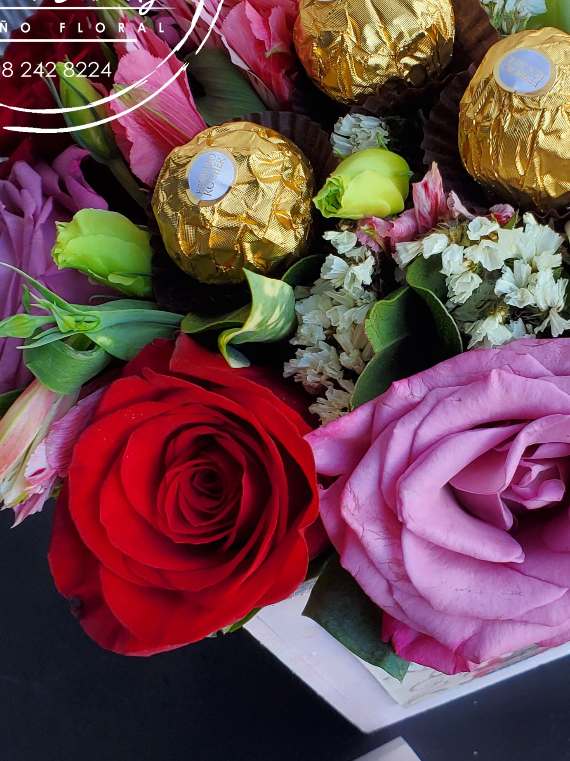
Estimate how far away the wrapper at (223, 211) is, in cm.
24.9
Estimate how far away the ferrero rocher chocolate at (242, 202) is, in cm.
24.9
